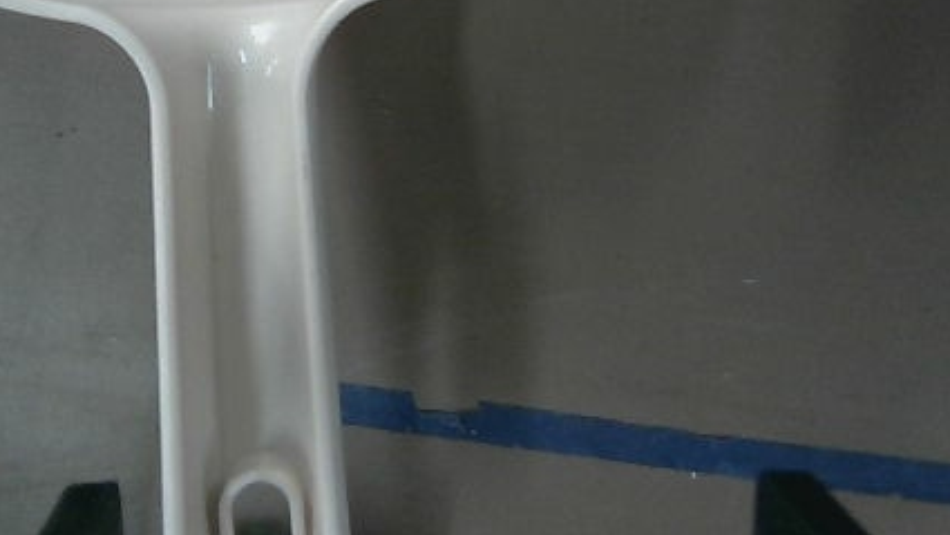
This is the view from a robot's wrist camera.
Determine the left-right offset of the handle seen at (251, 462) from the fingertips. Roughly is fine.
My estimate is 1 inch to the left.
